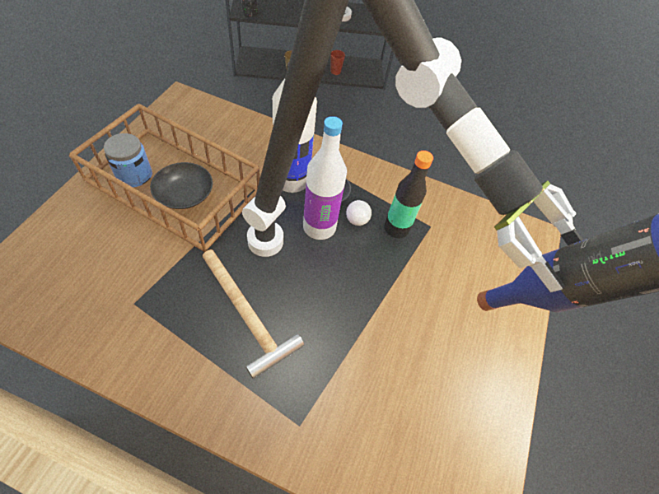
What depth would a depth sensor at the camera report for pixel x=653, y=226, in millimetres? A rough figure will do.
419 mm
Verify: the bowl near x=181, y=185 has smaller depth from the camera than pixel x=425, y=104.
no
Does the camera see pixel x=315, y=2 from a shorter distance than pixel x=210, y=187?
yes
